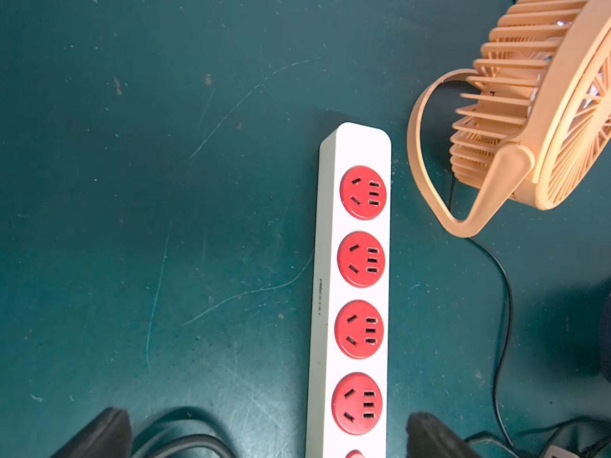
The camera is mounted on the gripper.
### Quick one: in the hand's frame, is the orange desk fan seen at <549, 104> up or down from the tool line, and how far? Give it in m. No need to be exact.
0.08 up

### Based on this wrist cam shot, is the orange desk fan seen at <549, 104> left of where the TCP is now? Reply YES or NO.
NO

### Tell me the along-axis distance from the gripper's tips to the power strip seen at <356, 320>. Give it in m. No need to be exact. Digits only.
0.10

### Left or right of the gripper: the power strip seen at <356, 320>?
right

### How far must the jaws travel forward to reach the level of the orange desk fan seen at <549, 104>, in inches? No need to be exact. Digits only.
5

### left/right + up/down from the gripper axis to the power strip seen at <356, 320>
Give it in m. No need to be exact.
0.06 right, 0.04 down

